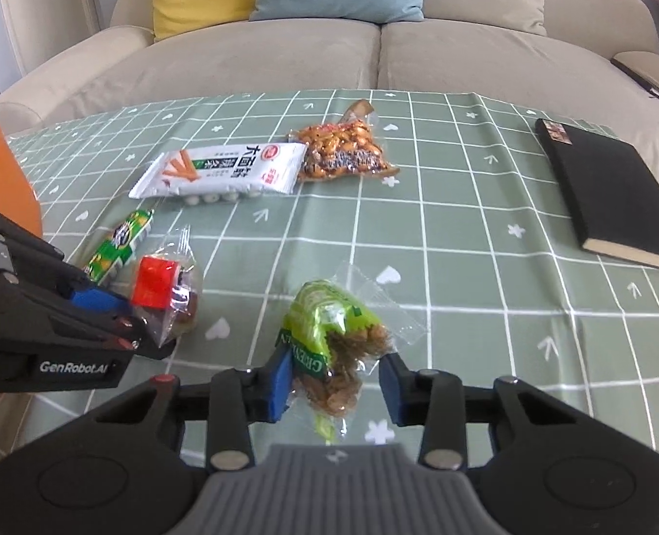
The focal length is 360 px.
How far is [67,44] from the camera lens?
5.762ft

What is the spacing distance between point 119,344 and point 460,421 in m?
0.118

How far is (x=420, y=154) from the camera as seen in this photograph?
0.310m

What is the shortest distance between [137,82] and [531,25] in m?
0.952

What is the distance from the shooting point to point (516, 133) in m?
0.340

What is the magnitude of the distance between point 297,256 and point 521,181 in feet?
0.667

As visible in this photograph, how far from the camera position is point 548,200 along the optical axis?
0.261m

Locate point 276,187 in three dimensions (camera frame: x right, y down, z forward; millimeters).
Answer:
(-36, -54, 240)

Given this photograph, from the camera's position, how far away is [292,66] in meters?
0.506

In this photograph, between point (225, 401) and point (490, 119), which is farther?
point (490, 119)

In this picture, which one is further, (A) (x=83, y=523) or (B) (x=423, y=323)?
(B) (x=423, y=323)

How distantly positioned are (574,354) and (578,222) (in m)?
0.118

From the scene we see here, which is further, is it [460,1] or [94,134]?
[460,1]

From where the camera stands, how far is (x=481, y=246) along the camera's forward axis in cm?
23.2

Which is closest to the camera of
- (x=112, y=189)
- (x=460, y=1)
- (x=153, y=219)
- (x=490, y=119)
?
(x=153, y=219)

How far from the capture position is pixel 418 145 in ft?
1.056

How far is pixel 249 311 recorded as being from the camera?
20.8cm

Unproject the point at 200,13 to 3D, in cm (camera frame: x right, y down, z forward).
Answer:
(-37.6, -72.8, 81.1)

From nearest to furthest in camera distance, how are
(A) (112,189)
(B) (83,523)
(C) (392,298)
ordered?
(B) (83,523), (C) (392,298), (A) (112,189)

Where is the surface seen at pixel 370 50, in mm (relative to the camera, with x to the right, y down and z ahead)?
(73, -397, 579)

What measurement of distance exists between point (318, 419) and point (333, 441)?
0.038 feet

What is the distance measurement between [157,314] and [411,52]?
0.572 m

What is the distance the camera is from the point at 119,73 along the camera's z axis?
0.617 m
